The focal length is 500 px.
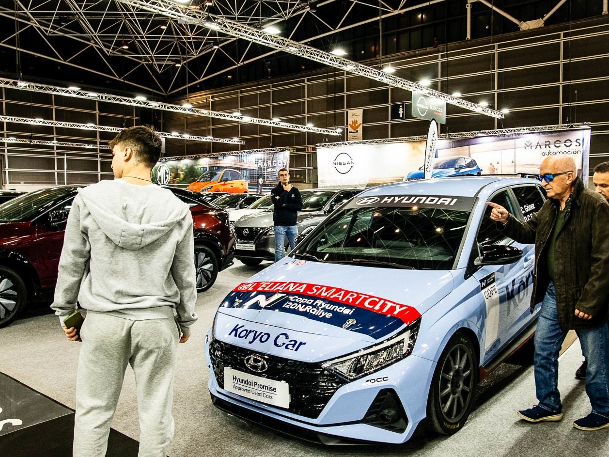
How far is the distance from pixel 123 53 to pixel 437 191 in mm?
27603

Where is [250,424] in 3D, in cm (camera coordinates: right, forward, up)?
(-32, 306, -118)

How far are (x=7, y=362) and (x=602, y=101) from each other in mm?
21277

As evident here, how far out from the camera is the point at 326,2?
22534mm

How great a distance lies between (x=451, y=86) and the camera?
23.0 metres

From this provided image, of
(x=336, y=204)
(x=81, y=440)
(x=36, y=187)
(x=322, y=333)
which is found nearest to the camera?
(x=81, y=440)

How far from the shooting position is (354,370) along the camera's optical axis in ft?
8.03

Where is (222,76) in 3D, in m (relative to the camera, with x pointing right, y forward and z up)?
(-5.14, 32.57, 9.61)

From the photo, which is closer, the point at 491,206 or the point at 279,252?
the point at 491,206

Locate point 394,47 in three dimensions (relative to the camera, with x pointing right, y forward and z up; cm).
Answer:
(456, 2510, 908)

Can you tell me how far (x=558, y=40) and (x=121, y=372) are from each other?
22.5m

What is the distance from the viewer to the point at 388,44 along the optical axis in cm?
2536

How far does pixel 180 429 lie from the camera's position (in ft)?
10.3

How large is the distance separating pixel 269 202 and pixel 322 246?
8749 mm

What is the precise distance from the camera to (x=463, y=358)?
2.86 meters

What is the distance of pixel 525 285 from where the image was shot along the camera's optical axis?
3608 mm

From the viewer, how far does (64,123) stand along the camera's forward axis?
26.9 meters

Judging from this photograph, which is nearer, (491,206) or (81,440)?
(81,440)

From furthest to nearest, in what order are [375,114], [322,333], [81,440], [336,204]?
[375,114] → [336,204] → [322,333] → [81,440]

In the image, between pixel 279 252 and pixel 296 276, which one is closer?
pixel 296 276

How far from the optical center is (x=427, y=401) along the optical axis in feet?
8.47

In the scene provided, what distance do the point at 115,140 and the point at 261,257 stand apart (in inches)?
251

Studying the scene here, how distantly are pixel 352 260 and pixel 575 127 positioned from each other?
1844 cm
